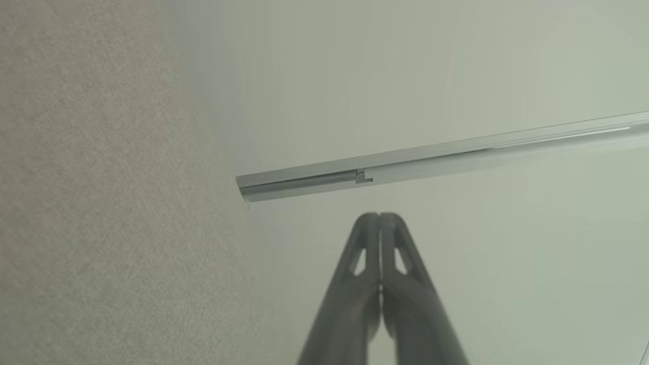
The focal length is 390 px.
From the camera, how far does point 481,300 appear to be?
94.0cm

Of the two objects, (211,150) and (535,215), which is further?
(535,215)

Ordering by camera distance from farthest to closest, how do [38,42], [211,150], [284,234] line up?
[284,234], [211,150], [38,42]

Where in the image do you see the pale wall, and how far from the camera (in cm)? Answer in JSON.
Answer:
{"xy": [511, 13], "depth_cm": 60.0}

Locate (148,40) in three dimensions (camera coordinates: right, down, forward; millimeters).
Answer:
(-130, -106, 312)

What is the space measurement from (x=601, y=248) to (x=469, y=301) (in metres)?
0.352

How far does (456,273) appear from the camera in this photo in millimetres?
896

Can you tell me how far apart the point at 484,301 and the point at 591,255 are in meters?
0.290

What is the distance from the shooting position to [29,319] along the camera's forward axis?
0.177m

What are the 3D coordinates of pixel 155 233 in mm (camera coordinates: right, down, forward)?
(-109, 33, 271)

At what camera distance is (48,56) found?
0.702 ft

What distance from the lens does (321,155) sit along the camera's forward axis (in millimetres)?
752

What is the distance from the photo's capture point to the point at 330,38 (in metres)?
0.640

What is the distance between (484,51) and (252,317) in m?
0.554

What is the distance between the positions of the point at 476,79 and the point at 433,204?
0.901 ft

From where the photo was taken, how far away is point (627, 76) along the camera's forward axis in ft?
2.079

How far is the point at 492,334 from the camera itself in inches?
39.52

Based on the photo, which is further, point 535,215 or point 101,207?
point 535,215
